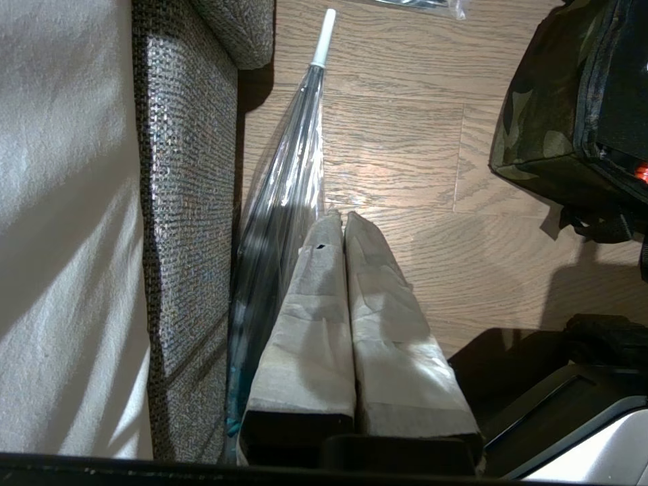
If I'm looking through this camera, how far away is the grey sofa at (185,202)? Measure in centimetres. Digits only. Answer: 26.9
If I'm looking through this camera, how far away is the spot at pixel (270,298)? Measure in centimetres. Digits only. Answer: 50.5
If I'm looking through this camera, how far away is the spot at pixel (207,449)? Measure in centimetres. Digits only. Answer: 35.4
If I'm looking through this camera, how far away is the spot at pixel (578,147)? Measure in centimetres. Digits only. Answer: 40.0
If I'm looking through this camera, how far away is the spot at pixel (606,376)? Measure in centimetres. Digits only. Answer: 36.3
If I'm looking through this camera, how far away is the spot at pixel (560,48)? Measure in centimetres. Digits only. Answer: 44.9
